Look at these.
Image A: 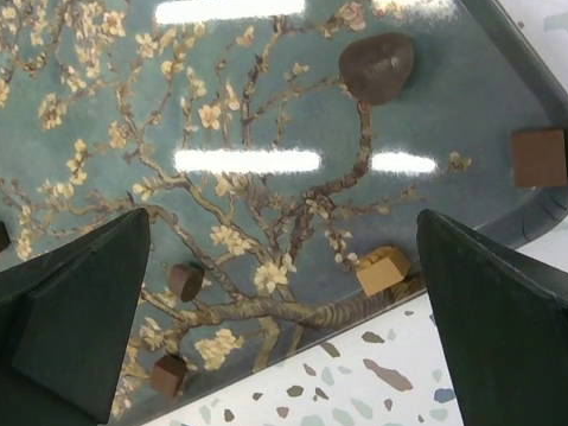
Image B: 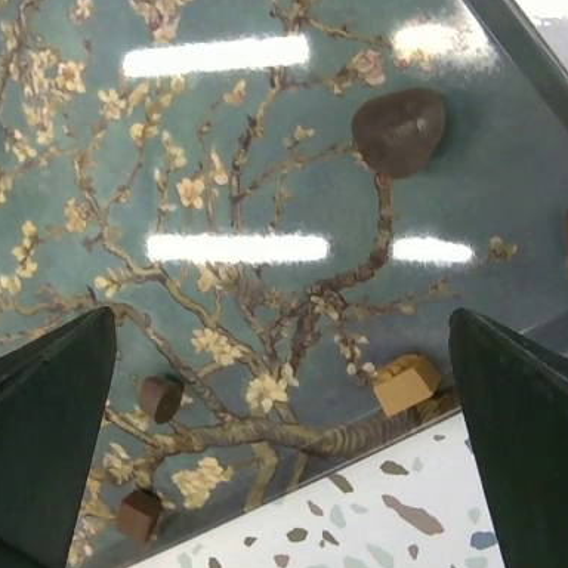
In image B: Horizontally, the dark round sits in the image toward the right.
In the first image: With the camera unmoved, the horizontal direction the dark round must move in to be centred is left.
